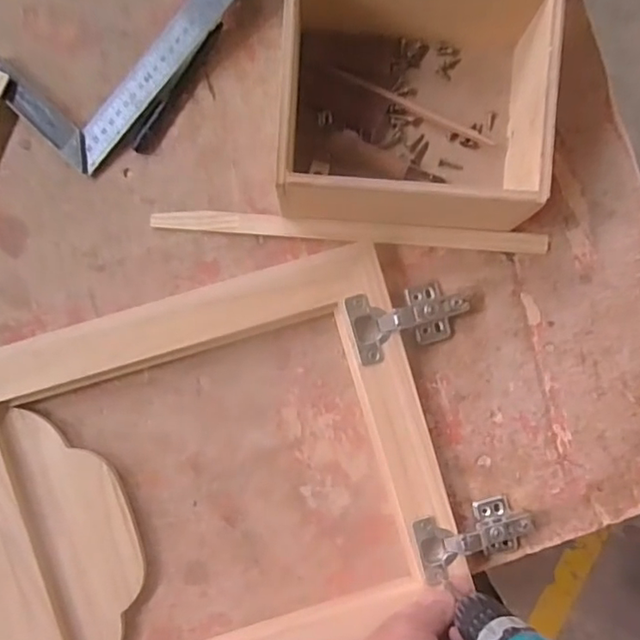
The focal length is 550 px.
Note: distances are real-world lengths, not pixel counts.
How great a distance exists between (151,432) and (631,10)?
148.3 centimetres

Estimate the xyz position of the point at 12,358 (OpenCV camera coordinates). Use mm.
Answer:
(-268, 38, 479)

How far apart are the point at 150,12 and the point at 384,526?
508 mm

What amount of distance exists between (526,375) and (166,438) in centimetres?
33.9

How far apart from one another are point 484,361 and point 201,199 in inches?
11.76

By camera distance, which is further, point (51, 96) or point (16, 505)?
point (51, 96)

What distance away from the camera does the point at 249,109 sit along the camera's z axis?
525 millimetres

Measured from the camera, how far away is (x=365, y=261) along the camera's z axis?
49.2 centimetres

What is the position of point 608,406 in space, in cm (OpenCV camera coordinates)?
(27.0, 8.5, 50.4)

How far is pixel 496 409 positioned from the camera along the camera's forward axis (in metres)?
0.504

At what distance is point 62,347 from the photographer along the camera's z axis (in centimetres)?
49.0

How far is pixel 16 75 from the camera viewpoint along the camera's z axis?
0.524 meters

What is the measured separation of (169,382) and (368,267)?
208 mm

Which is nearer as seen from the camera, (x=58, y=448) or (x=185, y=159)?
(x=58, y=448)

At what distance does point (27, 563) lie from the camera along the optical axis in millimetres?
461

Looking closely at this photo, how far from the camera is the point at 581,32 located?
53.5 centimetres

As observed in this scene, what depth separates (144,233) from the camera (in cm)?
51.2

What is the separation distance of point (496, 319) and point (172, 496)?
341 millimetres

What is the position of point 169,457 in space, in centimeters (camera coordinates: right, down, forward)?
(-13.8, 12.9, 48.8)

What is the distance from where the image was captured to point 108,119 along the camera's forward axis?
514 mm
